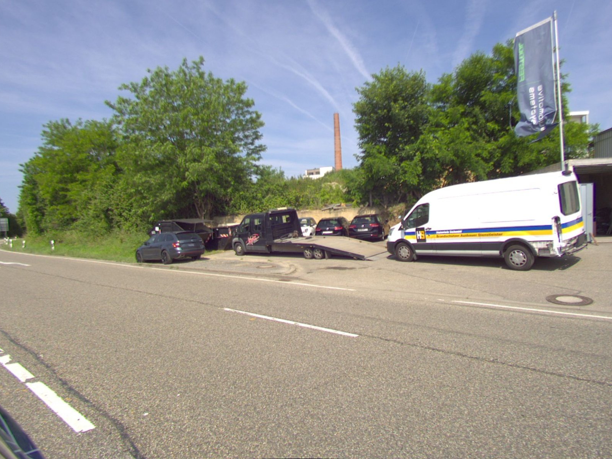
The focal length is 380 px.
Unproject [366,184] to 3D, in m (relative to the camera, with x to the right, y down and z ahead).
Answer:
(3.79, -2.75, 24.01)

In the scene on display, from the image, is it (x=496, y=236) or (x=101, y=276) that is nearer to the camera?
(x=496, y=236)

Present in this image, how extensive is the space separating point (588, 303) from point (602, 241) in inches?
278

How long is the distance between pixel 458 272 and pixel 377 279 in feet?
7.34

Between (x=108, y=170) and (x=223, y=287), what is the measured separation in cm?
3220

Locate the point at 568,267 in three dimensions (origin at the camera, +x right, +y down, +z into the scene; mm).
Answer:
(6829, 970, 9955)

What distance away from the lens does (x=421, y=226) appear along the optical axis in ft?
41.0

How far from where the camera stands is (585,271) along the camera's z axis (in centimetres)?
951

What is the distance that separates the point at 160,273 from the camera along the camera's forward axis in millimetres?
14418

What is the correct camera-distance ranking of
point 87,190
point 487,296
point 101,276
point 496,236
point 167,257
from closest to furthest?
point 487,296 → point 496,236 → point 101,276 → point 167,257 → point 87,190

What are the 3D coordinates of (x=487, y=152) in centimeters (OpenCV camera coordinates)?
(1022, -421, 2158)

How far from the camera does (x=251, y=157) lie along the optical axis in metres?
27.8

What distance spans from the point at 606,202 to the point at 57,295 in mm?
20288

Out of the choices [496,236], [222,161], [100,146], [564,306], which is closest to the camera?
[564,306]

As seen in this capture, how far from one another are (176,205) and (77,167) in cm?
1811

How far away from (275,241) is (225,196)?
10362 mm

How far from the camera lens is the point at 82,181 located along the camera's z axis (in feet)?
122

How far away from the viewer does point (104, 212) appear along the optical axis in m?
29.5

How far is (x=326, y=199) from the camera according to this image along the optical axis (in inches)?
1054

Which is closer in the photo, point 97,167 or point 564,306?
point 564,306

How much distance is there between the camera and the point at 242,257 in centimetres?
1909

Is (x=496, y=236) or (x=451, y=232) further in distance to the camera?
(x=451, y=232)

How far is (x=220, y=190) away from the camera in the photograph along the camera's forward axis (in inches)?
1060
